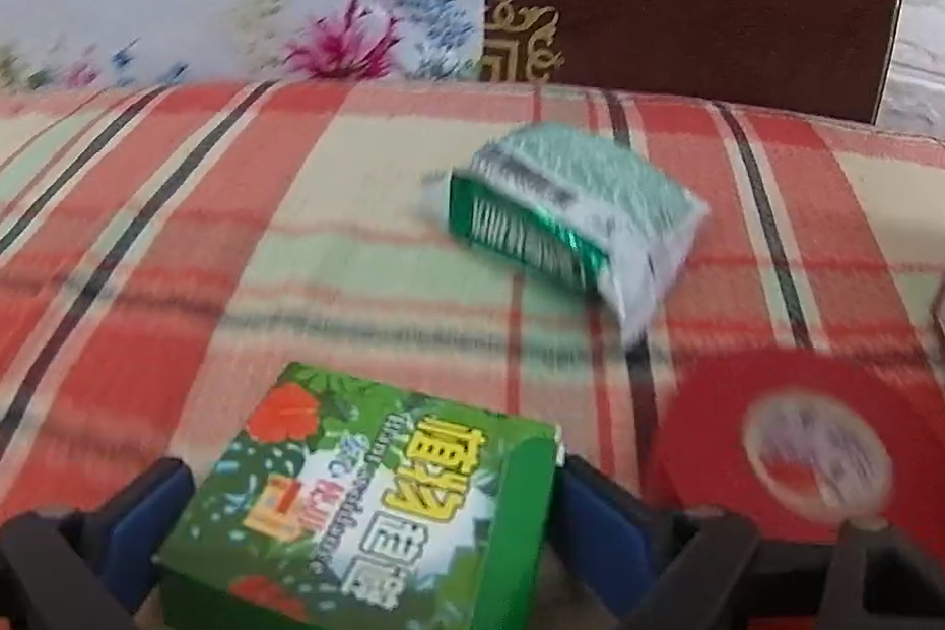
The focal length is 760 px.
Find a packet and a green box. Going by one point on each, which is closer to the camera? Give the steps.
Packet: pixel (572, 221), depth ~ 18.9 cm
Green box: pixel (369, 515), depth ~ 10.9 cm
Comparison: 10.9 < 18.9
Closer: green box
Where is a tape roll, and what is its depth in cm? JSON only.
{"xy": [816, 454], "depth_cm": 13.5}
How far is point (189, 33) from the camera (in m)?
0.339
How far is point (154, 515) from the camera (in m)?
0.109
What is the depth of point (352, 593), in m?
0.099
